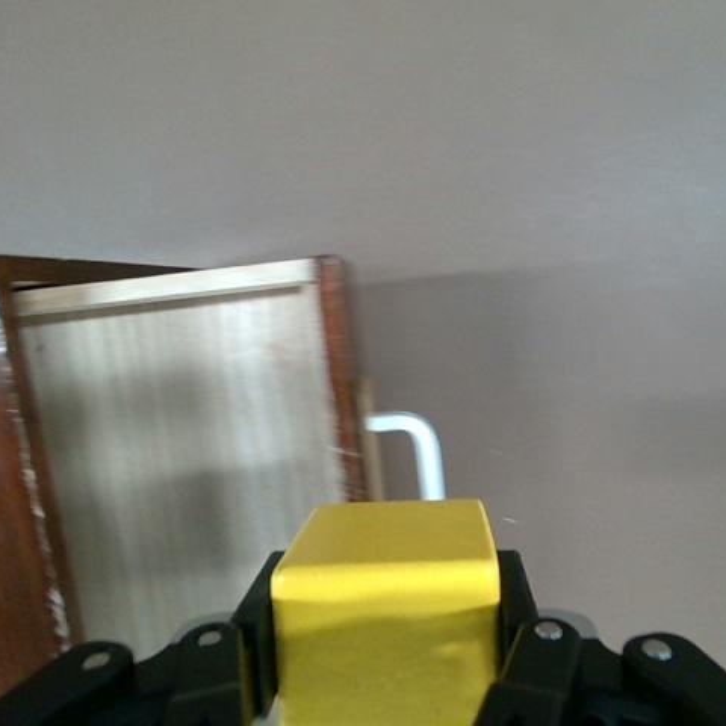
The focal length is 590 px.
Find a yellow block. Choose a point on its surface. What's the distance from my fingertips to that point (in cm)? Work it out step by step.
Where the fingertips would meet: pixel (394, 578), depth ≈ 16.4 cm
Yellow block: pixel (384, 586), depth ≈ 12.5 cm
Forward = object depth - fingertip depth = 12.5 - 16.4 = -3.9 cm
Right of the fingertips ≈ 0.0 cm
Down from the fingertips ≈ -1.3 cm
Total distance = sqrt(forward^2 + right^2 + down^2) = sqrt((-3.9)^2 + 0.0^2 + (-1.3)^2) = 4.1 cm
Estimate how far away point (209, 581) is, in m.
0.32
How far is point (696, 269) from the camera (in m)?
0.41
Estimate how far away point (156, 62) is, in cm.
41.0
